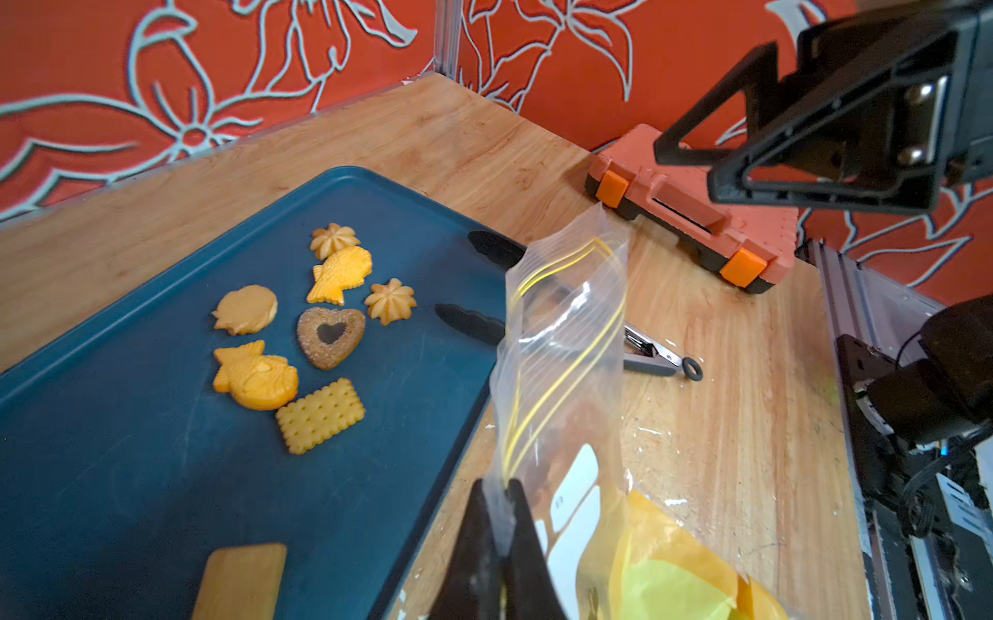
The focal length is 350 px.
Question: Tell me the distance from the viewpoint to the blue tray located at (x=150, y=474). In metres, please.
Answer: 0.203 metres

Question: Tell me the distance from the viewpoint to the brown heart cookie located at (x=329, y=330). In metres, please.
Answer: 0.270 metres

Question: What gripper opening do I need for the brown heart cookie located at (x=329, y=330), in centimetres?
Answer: 4.5 centimetres

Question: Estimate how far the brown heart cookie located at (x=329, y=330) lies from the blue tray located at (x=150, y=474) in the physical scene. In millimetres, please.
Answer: 123 millimetres

